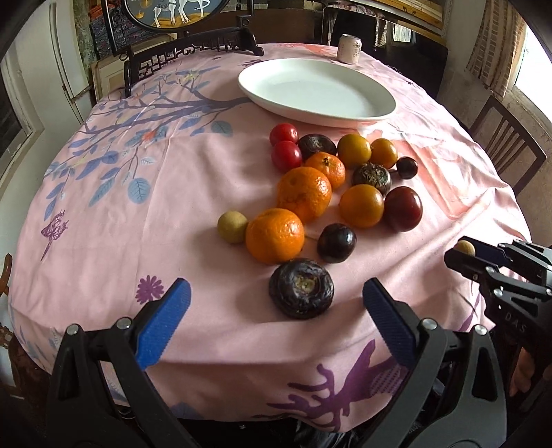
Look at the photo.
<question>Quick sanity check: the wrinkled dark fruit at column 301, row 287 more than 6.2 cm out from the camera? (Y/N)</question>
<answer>Y</answer>
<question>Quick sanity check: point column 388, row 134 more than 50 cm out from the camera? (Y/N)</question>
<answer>N</answer>
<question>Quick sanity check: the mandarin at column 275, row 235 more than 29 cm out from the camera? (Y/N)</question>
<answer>N</answer>
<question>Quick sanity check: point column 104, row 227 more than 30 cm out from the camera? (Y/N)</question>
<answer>N</answer>
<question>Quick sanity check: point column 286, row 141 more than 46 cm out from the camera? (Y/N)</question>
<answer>N</answer>
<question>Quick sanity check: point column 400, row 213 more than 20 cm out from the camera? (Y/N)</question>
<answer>N</answer>
